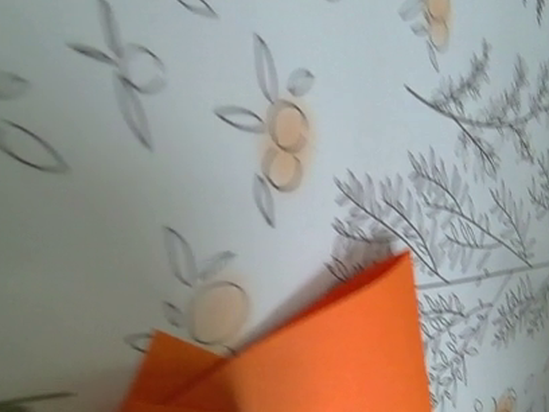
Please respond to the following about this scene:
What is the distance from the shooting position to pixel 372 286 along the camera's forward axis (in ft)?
0.376

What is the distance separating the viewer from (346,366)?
111mm

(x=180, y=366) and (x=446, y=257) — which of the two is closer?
(x=180, y=366)

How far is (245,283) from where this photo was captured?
95 mm

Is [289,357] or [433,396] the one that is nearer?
[289,357]

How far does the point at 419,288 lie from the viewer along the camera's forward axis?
136 millimetres

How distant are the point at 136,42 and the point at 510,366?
0.162 meters

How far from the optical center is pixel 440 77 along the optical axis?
0.138 meters

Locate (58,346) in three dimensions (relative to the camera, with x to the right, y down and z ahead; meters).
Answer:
(-0.031, 0.020, 0.071)

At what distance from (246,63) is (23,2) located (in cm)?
3.8

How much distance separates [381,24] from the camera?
12.0cm

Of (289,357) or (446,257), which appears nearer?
(289,357)

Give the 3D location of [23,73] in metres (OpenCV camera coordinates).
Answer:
(-0.033, -0.017, 0.067)

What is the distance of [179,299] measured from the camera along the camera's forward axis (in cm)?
8.5

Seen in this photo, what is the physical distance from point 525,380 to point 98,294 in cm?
16.9

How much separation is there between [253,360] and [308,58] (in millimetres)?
58

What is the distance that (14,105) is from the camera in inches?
2.62

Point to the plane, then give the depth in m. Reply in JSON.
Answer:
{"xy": [343, 358], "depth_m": 0.111}
